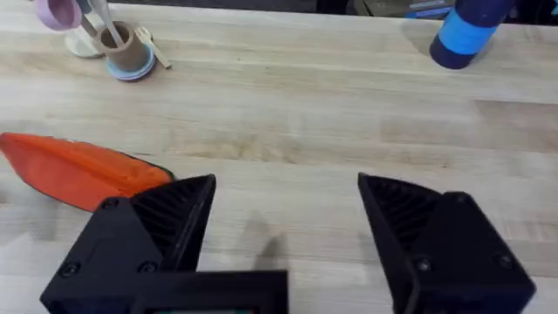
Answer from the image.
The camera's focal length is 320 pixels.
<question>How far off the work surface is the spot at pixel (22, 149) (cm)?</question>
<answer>8.9 centimeters</answer>
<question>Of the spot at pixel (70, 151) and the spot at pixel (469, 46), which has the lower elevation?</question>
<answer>The spot at pixel (469, 46)</answer>
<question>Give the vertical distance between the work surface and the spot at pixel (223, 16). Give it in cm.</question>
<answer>0.0 centimeters</answer>
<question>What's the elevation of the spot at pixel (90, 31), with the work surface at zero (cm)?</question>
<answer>2.0 centimeters</answer>
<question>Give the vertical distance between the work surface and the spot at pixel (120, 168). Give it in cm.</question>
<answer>7.9 centimeters</answer>
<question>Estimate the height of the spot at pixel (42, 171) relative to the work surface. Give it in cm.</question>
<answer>7.0 centimeters</answer>
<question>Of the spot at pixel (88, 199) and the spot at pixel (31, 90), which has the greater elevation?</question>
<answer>The spot at pixel (88, 199)</answer>
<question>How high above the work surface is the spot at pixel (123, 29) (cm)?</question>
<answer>6.6 centimeters</answer>
